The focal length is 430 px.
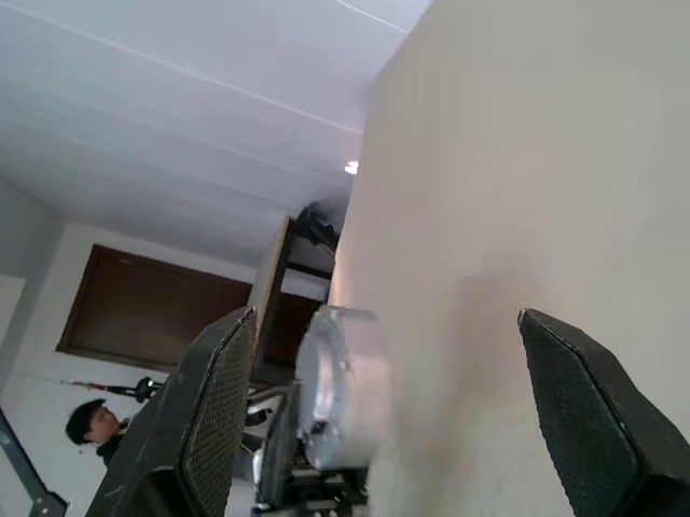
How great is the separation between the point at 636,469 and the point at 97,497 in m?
0.079

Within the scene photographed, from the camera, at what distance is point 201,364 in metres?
0.079

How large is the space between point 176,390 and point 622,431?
7.4 cm

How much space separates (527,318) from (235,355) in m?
0.068

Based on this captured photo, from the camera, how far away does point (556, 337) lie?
0.088m

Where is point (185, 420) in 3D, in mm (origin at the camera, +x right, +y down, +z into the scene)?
(-25, 26, 67)

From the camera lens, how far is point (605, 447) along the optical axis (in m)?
0.070

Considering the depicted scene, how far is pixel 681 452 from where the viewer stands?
6.3 centimetres

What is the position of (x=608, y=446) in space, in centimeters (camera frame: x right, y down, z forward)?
(4.5, 3.1, 6.9)

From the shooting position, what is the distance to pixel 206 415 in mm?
71

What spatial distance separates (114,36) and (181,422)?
109.8cm

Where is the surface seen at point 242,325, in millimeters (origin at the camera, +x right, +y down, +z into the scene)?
(-22, 16, 96)

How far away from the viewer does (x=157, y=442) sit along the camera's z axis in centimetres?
6.4

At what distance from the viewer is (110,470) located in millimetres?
63

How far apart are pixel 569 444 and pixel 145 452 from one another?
76 millimetres

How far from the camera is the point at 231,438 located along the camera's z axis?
82 mm

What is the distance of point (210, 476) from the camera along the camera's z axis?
7.0 cm

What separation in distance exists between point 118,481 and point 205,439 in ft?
0.046
